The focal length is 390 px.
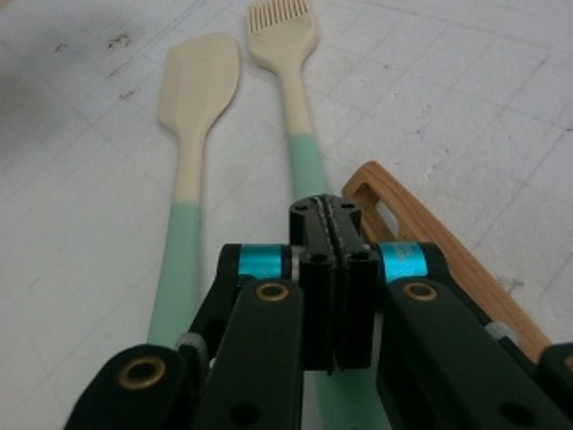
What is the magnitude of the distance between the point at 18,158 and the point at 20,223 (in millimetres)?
47

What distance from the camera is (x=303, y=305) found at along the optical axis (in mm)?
65

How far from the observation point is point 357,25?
171 millimetres

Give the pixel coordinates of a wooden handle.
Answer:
(423,235)

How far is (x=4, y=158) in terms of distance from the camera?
205 mm

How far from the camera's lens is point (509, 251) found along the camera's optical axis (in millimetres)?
105

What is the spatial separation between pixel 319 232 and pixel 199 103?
0.357 ft

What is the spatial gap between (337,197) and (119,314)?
0.086 m

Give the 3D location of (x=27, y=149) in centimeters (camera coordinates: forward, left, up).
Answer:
(20.2, 13.7, 3.5)

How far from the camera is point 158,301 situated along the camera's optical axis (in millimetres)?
123

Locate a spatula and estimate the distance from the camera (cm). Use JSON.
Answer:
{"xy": [197, 92], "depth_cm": 17.4}

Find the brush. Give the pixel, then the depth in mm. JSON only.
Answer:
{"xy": [287, 54], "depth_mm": 164}

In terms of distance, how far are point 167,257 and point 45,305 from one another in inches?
2.21

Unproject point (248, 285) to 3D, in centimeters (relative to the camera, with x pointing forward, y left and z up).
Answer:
(7.1, 0.7, -1.3)

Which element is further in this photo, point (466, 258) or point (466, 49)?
point (466, 49)

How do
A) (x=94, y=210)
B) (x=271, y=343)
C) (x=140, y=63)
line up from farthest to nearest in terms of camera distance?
1. (x=140, y=63)
2. (x=94, y=210)
3. (x=271, y=343)

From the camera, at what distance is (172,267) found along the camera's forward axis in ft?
0.418

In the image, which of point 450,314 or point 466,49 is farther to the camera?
point 466,49

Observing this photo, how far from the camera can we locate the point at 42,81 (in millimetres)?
236

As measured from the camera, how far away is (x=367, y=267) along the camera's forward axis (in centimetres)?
7.4
